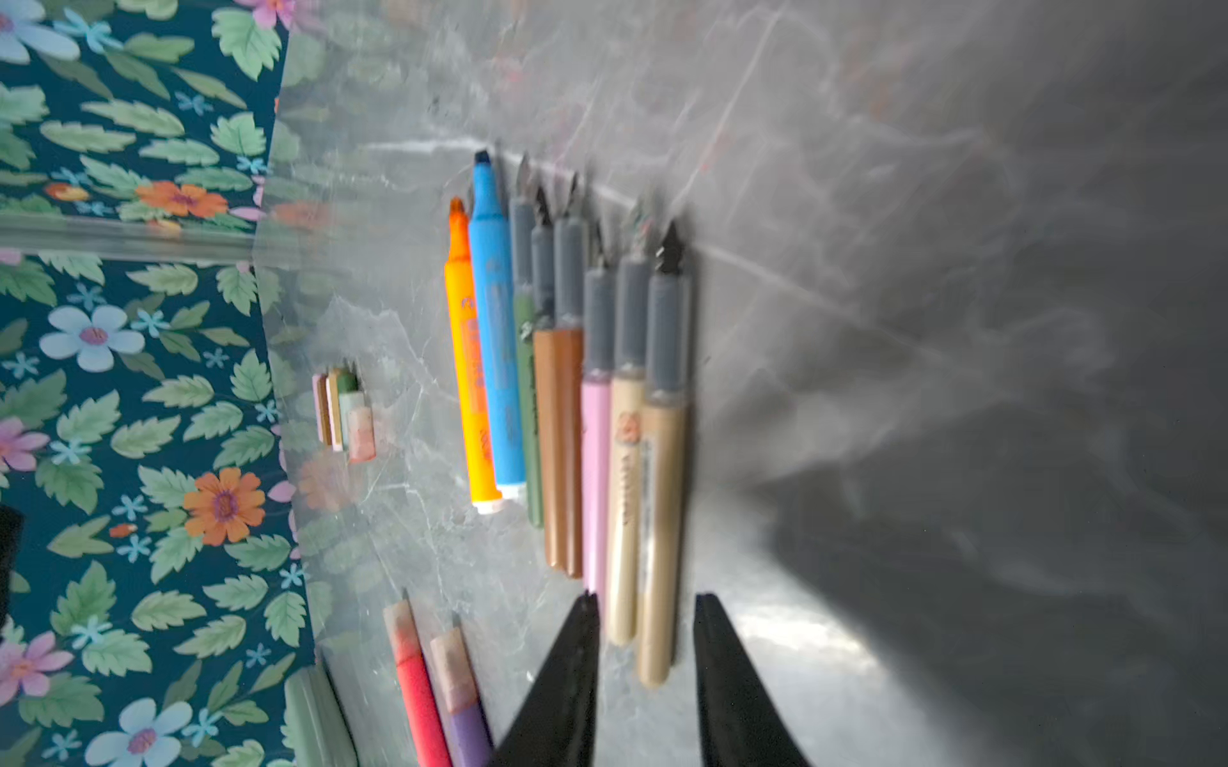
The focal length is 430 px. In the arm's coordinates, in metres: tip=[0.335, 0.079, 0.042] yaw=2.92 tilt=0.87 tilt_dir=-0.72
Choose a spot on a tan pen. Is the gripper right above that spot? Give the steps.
Tan pen: at (662, 417)
Spot straight below the gripper: (717, 563)
Error right in the image ≈ -0.010 m
Error up in the image ≈ 0.038 m
Image right, in the arm's axes = (cos(yaw), sin(yaw)) = (cos(2.92), sin(2.92)) = (-0.976, 0.220)
Image up, in the arm's axes = (-sin(yaw), cos(yaw)) = (-0.220, -0.976)
Move = error right × image right + error up × image up = -0.010 × (-0.976, 0.220) + 0.038 × (-0.220, -0.976) = (0.001, -0.039) m
Target = tip + move = (0.335, 0.079) + (0.001, -0.039) = (0.336, 0.040) m
Length of the move = √(0.001² + (-0.039)²) = 0.039 m
Lined up (within 0.02 m)? 0.039 ≥ 0.02, so no
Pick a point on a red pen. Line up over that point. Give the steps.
Red pen: at (398, 616)
Spot straight below the gripper: (717, 563)
Error right in the image ≈ -0.253 m
Error up in the image ≈ -0.127 m
Image right, in the arm's axes = (cos(yaw), sin(yaw)) = (cos(2.92), sin(2.92)) = (-0.976, 0.220)
Image up, in the arm's axes = (-sin(yaw), cos(yaw)) = (-0.220, -0.976)
Move = error right × image right + error up × image up = -0.253 × (-0.976, 0.220) + (-0.127) × (-0.220, -0.976) = (0.275, 0.068) m
Target = tip + move = (0.335, 0.079) + (0.275, 0.068) = (0.610, 0.147) m
Length of the move = √(0.275² + 0.068²) = 0.283 m
Lined up to begin with (within 0.02 m)? 0.283 ≥ 0.02, so no
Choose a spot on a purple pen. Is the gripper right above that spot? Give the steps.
Purple pen: at (449, 653)
Spot straight below the gripper: (717, 563)
Error right in the image ≈ -0.167 m
Error up in the image ≈ -0.107 m
Image right, in the arm's axes = (cos(yaw), sin(yaw)) = (cos(2.92), sin(2.92)) = (-0.976, 0.220)
Image up, in the arm's axes = (-sin(yaw), cos(yaw)) = (-0.220, -0.976)
Move = error right × image right + error up × image up = -0.167 × (-0.976, 0.220) + (-0.107) × (-0.220, -0.976) = (0.187, 0.068) m
Target = tip + move = (0.335, 0.079) + (0.187, 0.068) = (0.522, 0.147) m
Length of the move = √(0.187² + 0.068²) = 0.199 m
Lined up (within 0.02 m)? 0.199 ≥ 0.02, so no
